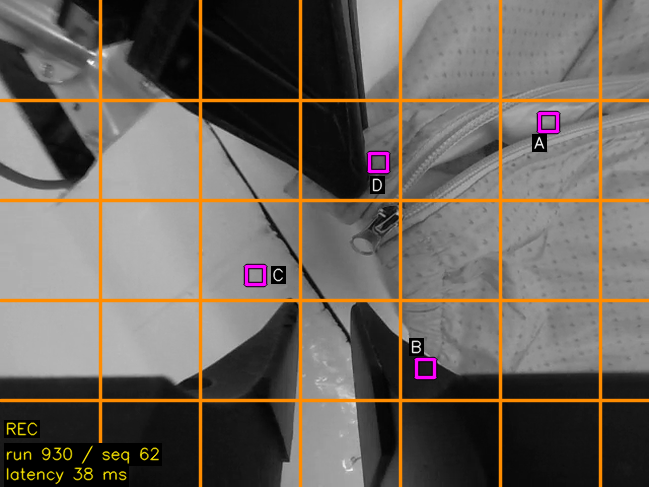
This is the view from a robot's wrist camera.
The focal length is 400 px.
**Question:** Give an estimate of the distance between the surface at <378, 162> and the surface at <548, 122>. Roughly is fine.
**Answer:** 8 centimetres

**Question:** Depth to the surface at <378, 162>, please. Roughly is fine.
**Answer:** 16 centimetres

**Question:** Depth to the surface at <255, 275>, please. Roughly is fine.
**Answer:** 28 centimetres

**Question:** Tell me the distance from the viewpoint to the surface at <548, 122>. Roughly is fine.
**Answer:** 17 centimetres

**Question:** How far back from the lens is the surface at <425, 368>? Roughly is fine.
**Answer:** 8 centimetres

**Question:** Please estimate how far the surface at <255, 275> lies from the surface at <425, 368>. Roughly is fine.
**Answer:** 21 centimetres

